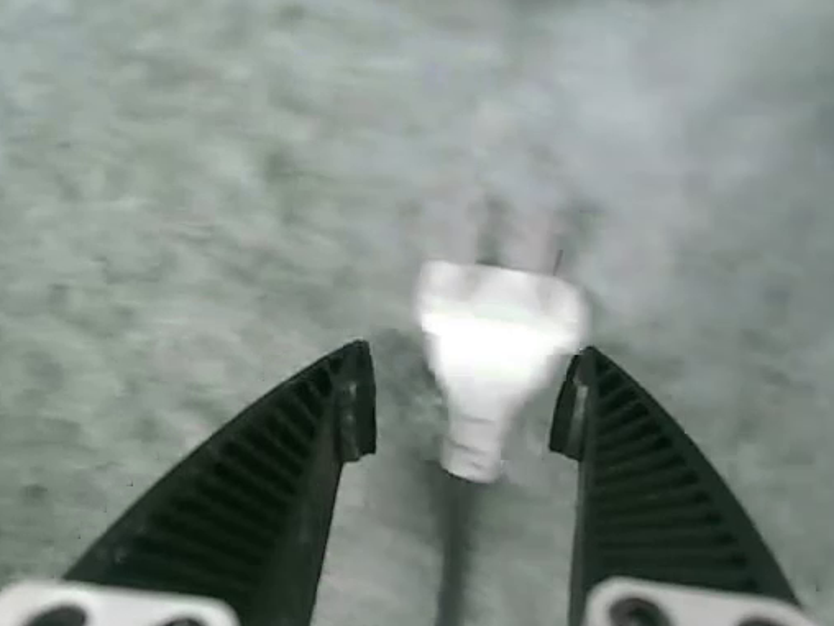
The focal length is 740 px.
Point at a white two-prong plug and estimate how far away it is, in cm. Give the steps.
Location: (496, 339)
Edges: (481, 482), (508, 269)
Apparent size = sqrt((508 - 481)^2 + (482 - 269)^2) = 215 px
Physical size: about 3.4 cm
Distance = focal length * physical size / apparent size = 740 * 3.4 / 215 = 11.7 cm
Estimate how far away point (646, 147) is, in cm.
11.0
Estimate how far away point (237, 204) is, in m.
0.115
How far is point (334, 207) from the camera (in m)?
0.115
